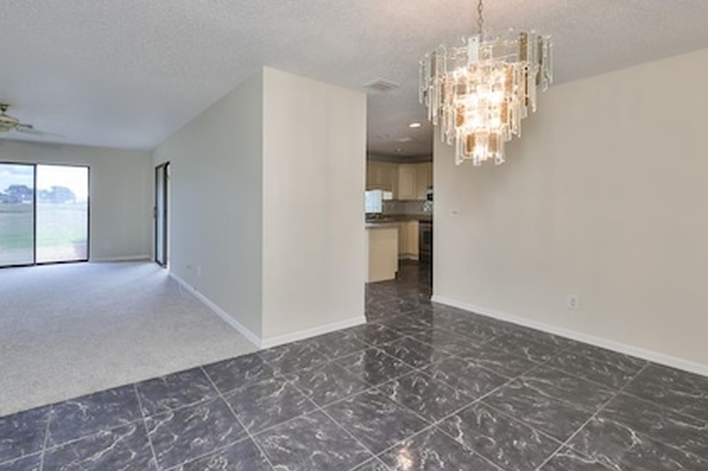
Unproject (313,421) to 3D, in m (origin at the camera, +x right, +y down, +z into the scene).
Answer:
(-0.28, 1.08, 2.16)

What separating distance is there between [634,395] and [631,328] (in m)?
0.89

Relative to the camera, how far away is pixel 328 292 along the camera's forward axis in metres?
3.61

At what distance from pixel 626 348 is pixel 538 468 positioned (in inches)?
82.3

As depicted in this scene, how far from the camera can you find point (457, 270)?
4.55 metres

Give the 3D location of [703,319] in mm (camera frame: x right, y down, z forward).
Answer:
(2556, 592, 3226)

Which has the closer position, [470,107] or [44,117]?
[470,107]

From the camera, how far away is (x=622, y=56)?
10.1 feet

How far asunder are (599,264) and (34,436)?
4.42 meters

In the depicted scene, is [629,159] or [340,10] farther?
[629,159]

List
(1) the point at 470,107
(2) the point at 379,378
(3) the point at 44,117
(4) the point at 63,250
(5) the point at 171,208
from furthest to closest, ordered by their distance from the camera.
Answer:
1. (4) the point at 63,250
2. (5) the point at 171,208
3. (3) the point at 44,117
4. (2) the point at 379,378
5. (1) the point at 470,107

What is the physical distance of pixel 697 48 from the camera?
2.98m

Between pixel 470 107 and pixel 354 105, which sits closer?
pixel 470 107

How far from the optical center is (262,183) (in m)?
2.97

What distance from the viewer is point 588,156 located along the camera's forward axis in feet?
11.8

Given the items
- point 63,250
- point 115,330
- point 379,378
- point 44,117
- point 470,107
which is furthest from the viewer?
point 63,250

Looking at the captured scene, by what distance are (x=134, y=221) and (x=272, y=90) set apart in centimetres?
606

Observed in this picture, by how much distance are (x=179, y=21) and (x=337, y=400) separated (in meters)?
2.71

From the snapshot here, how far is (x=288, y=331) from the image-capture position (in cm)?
328

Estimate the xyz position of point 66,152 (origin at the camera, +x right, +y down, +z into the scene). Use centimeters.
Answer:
(-590, -170, 605)

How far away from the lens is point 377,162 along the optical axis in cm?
809

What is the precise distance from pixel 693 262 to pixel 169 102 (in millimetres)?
5057

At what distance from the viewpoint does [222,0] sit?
184 cm
